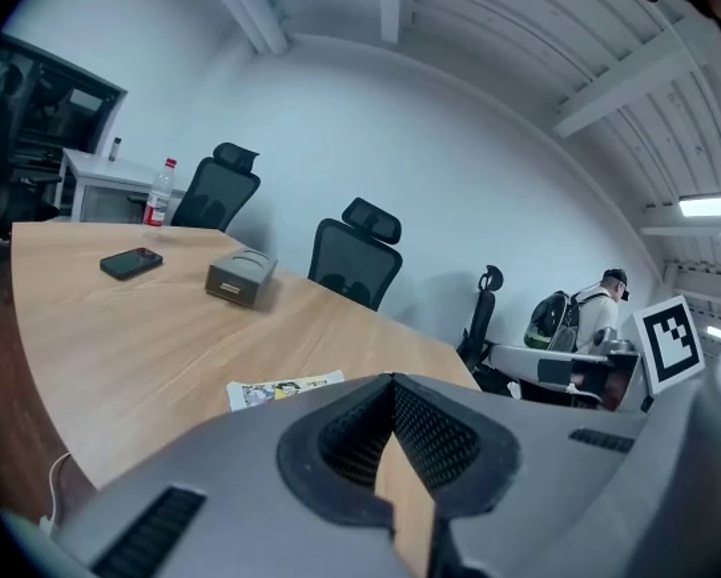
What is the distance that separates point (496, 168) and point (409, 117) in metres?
0.860

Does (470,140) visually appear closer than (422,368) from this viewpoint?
No

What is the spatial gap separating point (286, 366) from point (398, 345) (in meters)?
0.377

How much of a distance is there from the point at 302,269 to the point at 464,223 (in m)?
1.397

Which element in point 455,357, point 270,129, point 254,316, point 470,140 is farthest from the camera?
point 270,129

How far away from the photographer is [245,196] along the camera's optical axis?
1.151 metres

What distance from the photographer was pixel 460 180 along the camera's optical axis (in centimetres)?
136.7

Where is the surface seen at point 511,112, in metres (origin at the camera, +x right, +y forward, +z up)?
(1.248, 1.061, 1.523)

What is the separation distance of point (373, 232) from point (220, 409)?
1.078 m

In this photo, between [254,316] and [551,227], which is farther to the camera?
[551,227]

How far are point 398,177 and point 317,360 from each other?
1502mm

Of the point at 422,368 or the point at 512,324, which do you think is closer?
the point at 422,368

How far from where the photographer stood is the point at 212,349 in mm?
283

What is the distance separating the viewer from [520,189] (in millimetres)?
1298

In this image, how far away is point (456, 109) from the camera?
3.987ft

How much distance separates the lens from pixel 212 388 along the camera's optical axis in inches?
8.87

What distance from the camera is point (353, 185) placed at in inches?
58.44

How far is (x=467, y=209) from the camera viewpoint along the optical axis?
4.650 ft

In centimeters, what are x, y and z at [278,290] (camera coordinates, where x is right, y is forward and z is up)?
(-24.9, 60.0, -0.7)

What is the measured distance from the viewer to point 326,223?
103.2cm

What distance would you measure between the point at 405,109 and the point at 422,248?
1199 millimetres

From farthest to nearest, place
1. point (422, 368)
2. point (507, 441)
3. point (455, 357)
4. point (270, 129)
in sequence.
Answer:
point (270, 129) → point (455, 357) → point (422, 368) → point (507, 441)

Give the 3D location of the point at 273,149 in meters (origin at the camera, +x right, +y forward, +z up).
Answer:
(-0.787, 1.475, 1.183)
